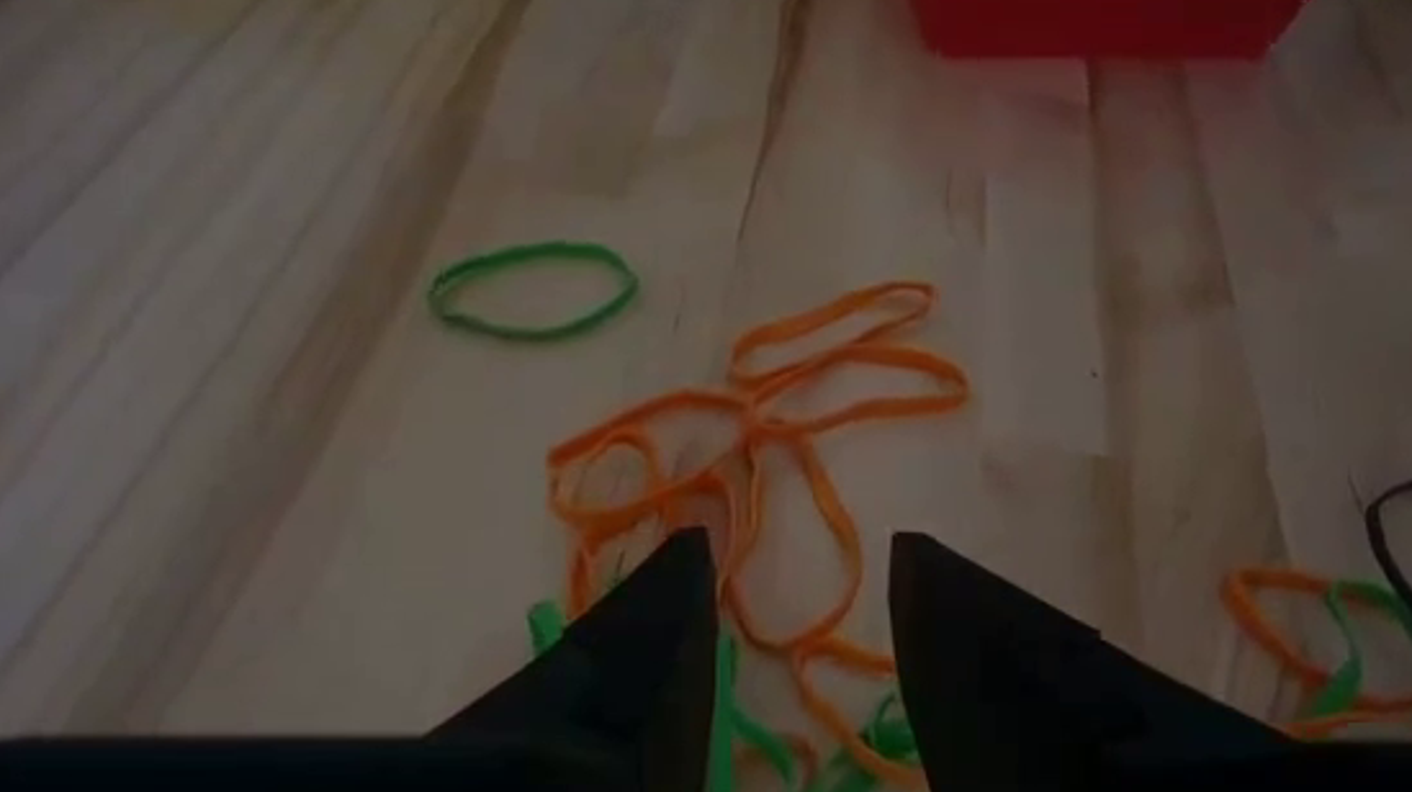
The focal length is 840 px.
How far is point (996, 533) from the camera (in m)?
0.249
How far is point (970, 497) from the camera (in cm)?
25.5
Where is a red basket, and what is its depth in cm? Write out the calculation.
Position in the image: (996, 9)
Opposite edges: (914, 10), (1300, 10)
Apparent size = 1300 - 914 = 386 px
True size ≈ 17.0 cm
Distance from the camera = focal length * true size / apparent size = 840 * 17.0 / 386 = 37.0 cm
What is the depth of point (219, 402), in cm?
26.9
